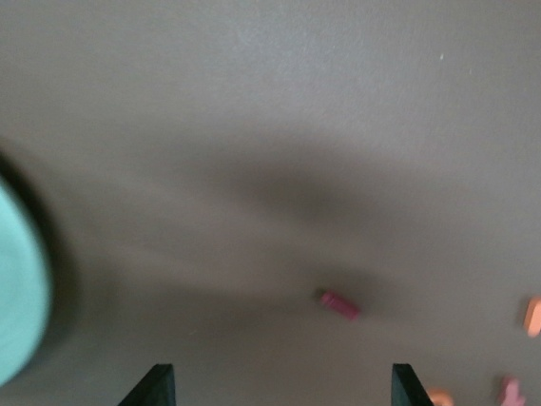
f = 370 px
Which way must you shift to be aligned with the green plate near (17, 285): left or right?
Confirmed: left.

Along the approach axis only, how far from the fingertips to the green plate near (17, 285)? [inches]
2.5 inches.

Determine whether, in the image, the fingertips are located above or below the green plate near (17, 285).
The fingertips appear below the green plate near (17, 285) in the image.

